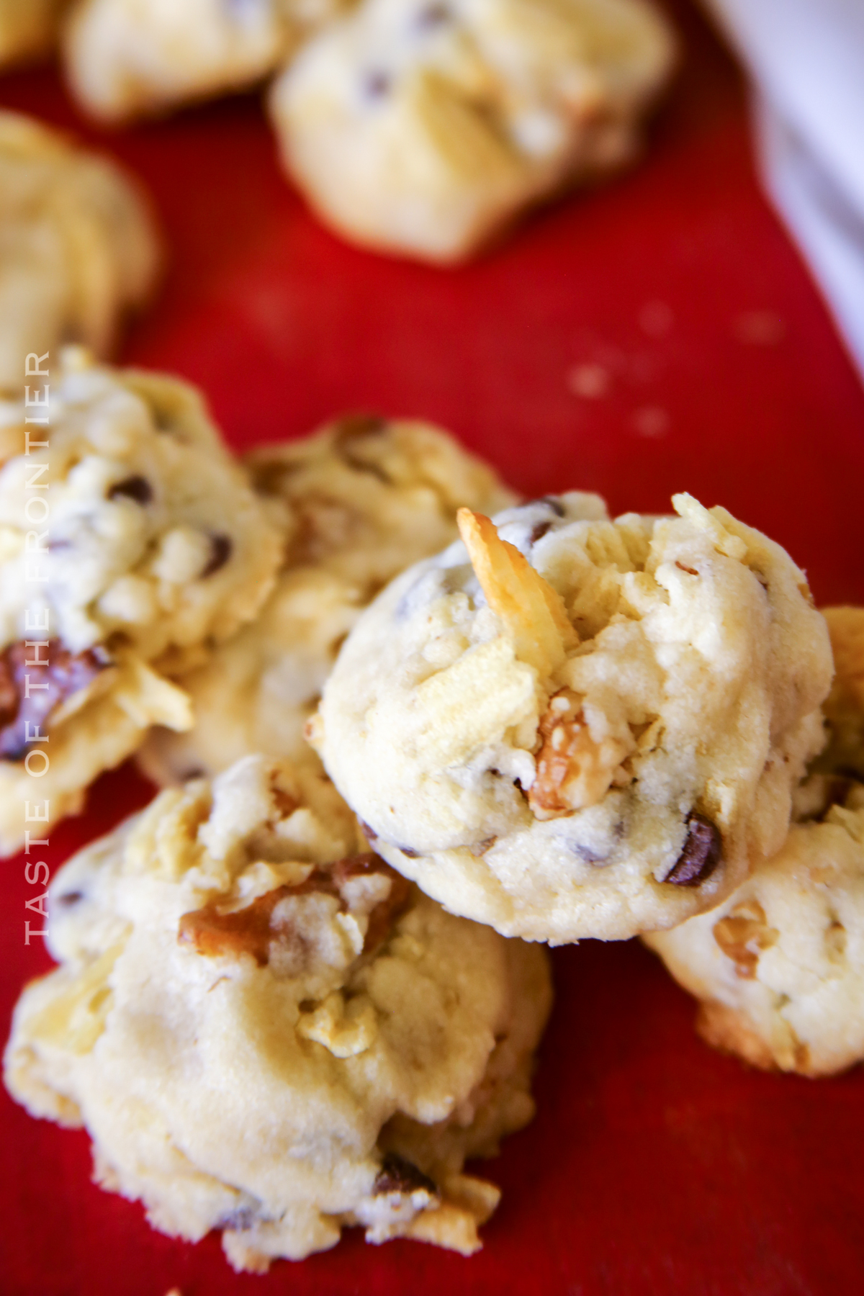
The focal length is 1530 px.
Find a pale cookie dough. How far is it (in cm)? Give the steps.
Position in the image: (582, 716)
Opposite edges: (337, 785), (826, 646)
Span in pixels = sqrt((826 - 337)**2 + (785 - 646)**2) = 508 px
True span ~ 5.4 cm
Depth = focal length * true span / span in pixels = 1530 * 5.4 / 508 = 16.3 cm
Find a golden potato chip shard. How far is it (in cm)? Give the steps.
Position in the image: (517, 595)
Opposite edges: (461, 508), (560, 664)
Span in pixels = sqrt((560 - 461)**2 + (664 - 508)**2) = 185 px
True span ~ 1.9 cm
Depth = focal length * true span / span in pixels = 1530 * 1.9 / 185 = 15.7 cm
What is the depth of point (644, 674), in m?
0.160
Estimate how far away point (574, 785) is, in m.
0.154
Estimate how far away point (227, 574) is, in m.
0.209
